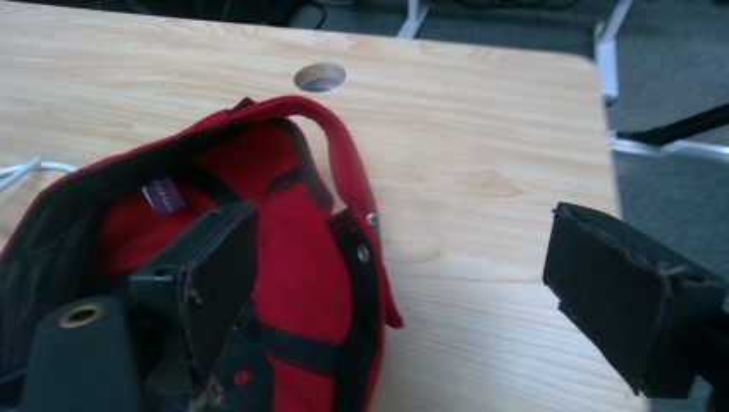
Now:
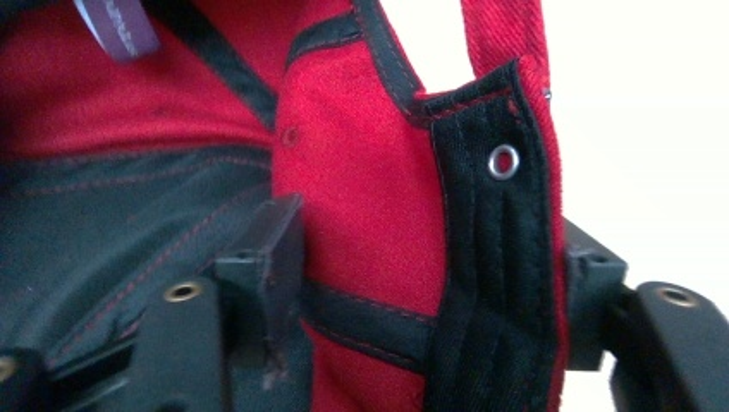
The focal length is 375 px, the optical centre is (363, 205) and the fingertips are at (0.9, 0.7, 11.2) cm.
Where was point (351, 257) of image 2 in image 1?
[296, 311]
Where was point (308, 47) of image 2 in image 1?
[275, 189]
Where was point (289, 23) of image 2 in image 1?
[265, 177]
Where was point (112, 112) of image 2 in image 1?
[161, 243]
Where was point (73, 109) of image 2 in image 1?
[139, 244]
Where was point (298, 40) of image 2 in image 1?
[269, 185]
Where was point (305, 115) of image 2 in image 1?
[272, 229]
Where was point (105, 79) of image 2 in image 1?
[157, 225]
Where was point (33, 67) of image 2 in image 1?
[118, 225]
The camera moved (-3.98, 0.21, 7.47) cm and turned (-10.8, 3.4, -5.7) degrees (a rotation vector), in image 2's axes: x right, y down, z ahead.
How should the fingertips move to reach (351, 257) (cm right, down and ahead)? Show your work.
Same point in image 1: (296, 311)
Lens distortion: small
With the camera's turn undone = (296, 311) rotated by (10.8, -3.4, 5.7) degrees = (269, 231)
Disparity in x = 269 − 351 = -82 px
Pixels from centre = 269 − 363 = -94 px
Depth = (focal length × move right − pixels from centre × move ahead) ÷ disparity = (375 × (-3.98) − (-94) × 7.47) ÷ (-82) = (-1492.5 − (-702.18)) ÷ (-82) = -790.32 ÷ (-82) = 9.6 cm
Right of the camera = (x − centre x) × depth ÷ focal length = (351 − 363) × 9.6 ÷ 375 = -0.3 cm
Down from the camera = (y − centre y) × depth ÷ focal length = (257 − 205) × 9.6 ÷ 375 = 1.3 cm
From the fingertips = (right, down, depth) − fingertips = (-0.3, 1.3, 9.6) − (0.9, 0.7, 11.2) = (-1.2, 0.6, -1.6) cm
If I closed now, would that point be between the fingertips? yes
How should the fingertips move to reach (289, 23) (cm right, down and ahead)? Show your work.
Same point in image 1: (265, 177)
Lens distortion: small
With the camera's turn undone = (265, 177) rotated by (10.8, -3.4, 5.7) degrees = (244, 92)
Disparity in y = 92 − 23 = 69 px
Pixels from centre = 92 − 205 = -113 px
Depth = (focal length × move down − pixels from centre × move ahead) ÷ disparity = (375 × 0.21 − (-113) × 7.47) ÷ 69 = (78.75 − (-844.11)) ÷ 69 = 922.86 ÷ 69 = 13.4 cm
Right of the camera = (x − centre x) × depth ÷ focal length = (289 − 363) × 13.4 ÷ 375 = -2.6 cm
Down from the camera = (y − centre y) × depth ÷ focal length = (23 − 205) × 13.4 ÷ 375 = -6.5 cm
From the fingertips = (right, down, depth) − fingertips = (-2.6, -6.5, 13.4) − (0.9, 0.7, 11.2) = (-3.5, -7.2, 2.2) cm
If I closed now, would that point be between the fingertips? no
